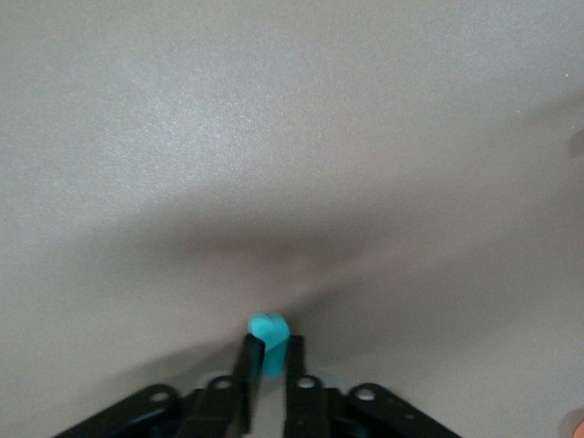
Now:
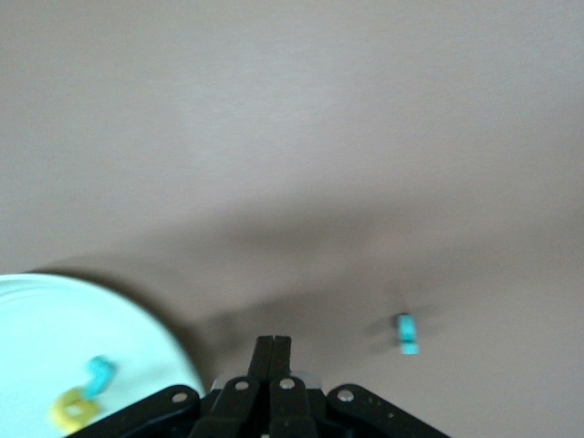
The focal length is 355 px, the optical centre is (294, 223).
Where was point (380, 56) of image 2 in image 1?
[15, 67]
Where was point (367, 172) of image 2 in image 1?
[26, 255]
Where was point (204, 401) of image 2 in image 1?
on the gripper
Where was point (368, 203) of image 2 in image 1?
[36, 303]
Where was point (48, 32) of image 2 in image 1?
out of view
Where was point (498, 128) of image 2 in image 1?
[239, 167]
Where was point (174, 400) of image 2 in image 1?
on the gripper
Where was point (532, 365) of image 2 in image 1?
out of view
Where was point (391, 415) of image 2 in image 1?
on the gripper
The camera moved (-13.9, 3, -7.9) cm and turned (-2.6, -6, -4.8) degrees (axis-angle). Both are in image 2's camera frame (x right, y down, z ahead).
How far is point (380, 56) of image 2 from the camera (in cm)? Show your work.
Same point in image 1: (15, 67)
Lens distortion: small
Corrected for the turn = (15, 67) rotated by (2.6, 6, 4.8) degrees = (79, 39)
Disparity in x = 79 − 380 = -301 px
Pixels from centre = 79 − 294 = -215 px
Depth = (focal length × move right − pixels from centre × move ahead) / disparity = (355 × (-13.9) − (-215) × (-7.9)) / (-301) = (-4934.5 − 1698.5) / (-301) = -6633 / (-301) = 22.0 cm
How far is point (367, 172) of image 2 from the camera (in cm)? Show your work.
Same point in image 1: (26, 255)
Lens distortion: small
Corrected for the turn = (26, 255) rotated by (2.6, 6, 4.8) degrees = (80, 218)
Disparity in x = 80 − 367 = -287 px
Pixels from centre = 80 − 294 = -214 px
Depth = (focal length × move right − pixels from centre × move ahead) / disparity = (355 × (-13.9) − (-214) × (-7.9)) / (-287) = (-4934.5 − 1690.6) / (-287) = -6625.1 / (-287) = 23.1 cm
